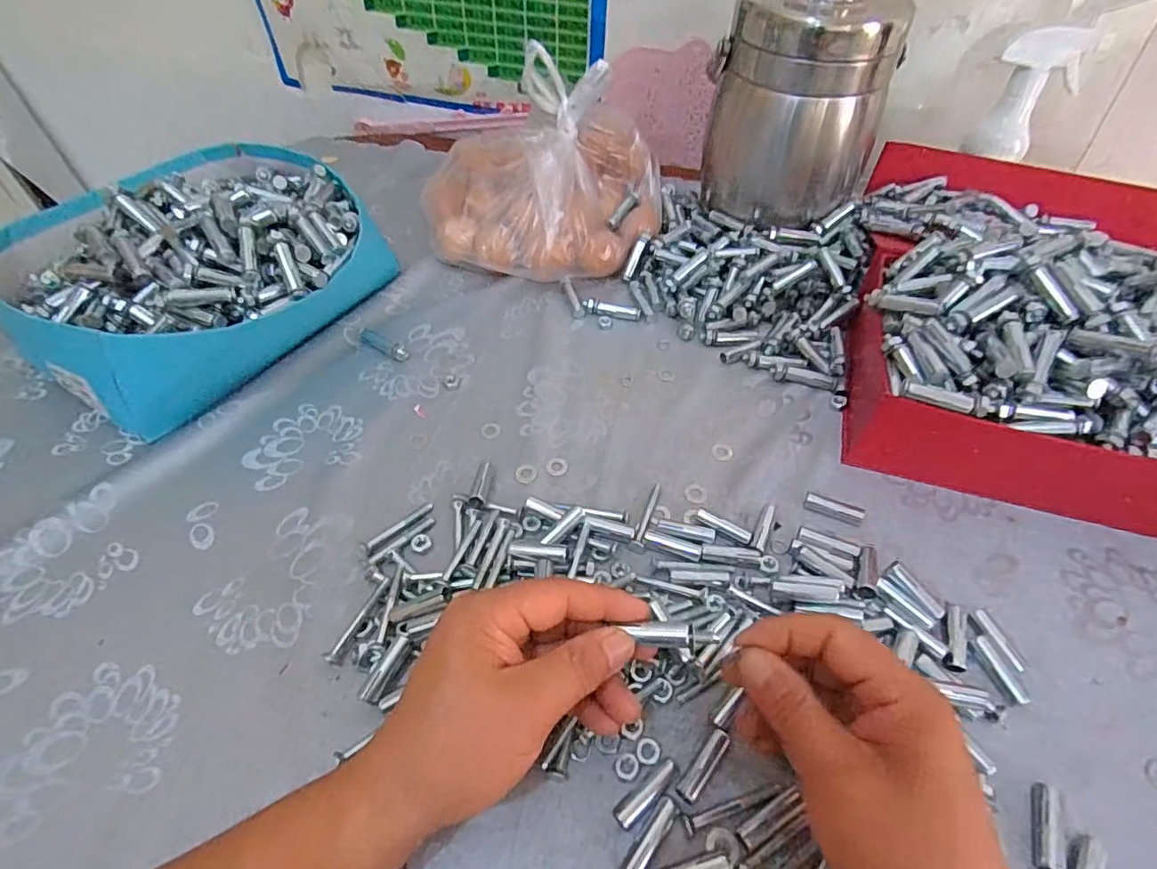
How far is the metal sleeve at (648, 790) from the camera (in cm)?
29.5
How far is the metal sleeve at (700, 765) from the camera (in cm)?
30.4
